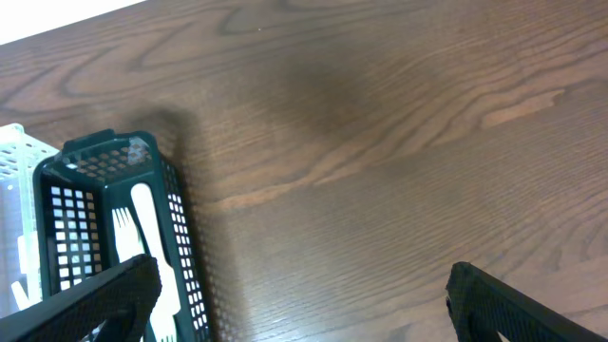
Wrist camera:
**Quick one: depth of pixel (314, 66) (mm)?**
about 422 millimetres

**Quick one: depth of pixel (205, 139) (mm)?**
about 403 millimetres

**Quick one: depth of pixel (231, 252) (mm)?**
about 366 millimetres

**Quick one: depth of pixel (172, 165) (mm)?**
about 370 millimetres

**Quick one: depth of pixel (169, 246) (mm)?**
about 290 millimetres

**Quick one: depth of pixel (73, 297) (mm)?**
about 69 millimetres

